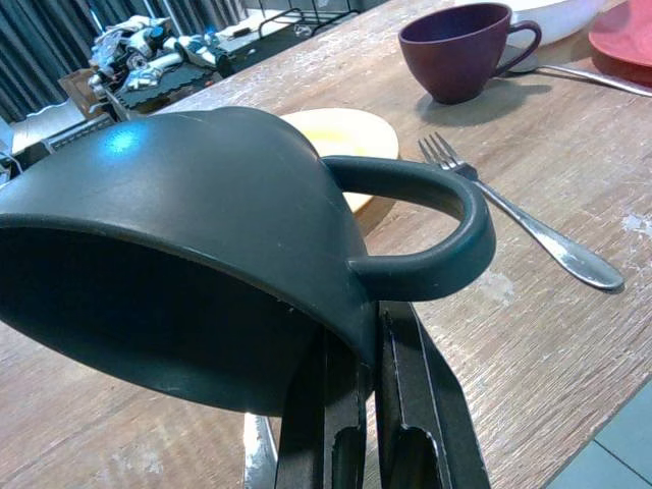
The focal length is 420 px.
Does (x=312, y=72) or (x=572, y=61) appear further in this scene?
(x=312, y=72)

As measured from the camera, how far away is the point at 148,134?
0.277 feet

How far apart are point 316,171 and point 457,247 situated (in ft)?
0.123

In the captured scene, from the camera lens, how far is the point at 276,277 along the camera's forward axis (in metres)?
0.065

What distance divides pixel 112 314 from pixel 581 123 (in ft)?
1.098

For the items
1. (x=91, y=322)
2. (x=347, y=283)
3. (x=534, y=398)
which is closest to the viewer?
(x=347, y=283)

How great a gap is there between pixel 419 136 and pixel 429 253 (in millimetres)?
307

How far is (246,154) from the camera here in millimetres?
84

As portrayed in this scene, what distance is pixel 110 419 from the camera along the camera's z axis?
0.222m

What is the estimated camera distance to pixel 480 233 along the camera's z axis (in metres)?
0.072

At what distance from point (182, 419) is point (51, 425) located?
8.1cm

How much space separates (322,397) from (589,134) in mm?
315

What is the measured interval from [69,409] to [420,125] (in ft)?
1.091

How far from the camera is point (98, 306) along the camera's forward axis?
0.407 feet

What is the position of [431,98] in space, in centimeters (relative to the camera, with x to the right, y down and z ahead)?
(10.2, -14.2, 40.8)

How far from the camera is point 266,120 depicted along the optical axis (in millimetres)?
100

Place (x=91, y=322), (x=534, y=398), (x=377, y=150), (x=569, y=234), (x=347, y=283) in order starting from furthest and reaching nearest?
(x=377, y=150)
(x=569, y=234)
(x=534, y=398)
(x=91, y=322)
(x=347, y=283)

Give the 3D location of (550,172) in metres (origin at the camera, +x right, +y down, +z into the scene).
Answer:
(0.150, -0.047, 0.278)

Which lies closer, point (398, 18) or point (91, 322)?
point (91, 322)

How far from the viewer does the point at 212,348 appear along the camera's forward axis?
0.480ft

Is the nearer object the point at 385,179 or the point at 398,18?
the point at 385,179

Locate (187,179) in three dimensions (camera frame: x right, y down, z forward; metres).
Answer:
(-0.025, -0.011, 0.073)

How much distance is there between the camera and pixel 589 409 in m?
0.166
